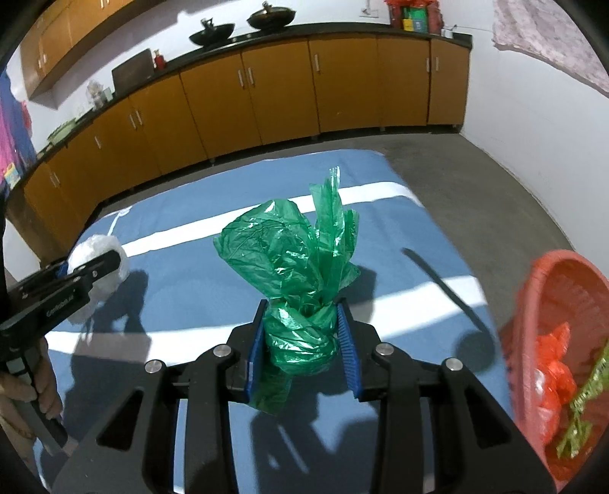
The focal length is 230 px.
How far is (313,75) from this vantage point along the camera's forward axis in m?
1.061

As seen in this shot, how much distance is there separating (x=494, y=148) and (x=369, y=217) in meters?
1.622

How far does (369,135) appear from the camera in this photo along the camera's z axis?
1.409 meters

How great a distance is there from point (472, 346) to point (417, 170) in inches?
46.87

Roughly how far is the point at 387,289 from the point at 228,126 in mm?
1418

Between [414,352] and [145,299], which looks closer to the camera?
[414,352]

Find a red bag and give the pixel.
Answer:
[552,372]

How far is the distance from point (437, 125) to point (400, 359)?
1.930 meters

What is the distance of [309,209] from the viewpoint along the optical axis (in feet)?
0.743

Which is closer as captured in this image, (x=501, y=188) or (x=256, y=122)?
(x=501, y=188)

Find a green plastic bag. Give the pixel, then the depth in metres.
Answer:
(288, 250), 0.104 metres

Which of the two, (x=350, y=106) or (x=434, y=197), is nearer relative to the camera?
(x=434, y=197)

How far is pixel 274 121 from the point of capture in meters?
1.257

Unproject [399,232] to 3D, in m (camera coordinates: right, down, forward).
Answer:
(0.082, -0.014, 0.191)

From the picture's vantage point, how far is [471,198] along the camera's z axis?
90.9 centimetres

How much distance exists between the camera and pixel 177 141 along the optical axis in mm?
1226

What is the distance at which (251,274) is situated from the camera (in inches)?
4.04

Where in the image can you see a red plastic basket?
(560, 273)

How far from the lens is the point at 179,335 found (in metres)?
0.157

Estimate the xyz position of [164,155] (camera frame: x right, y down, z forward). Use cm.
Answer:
(-93.5, -61.7, 127.5)
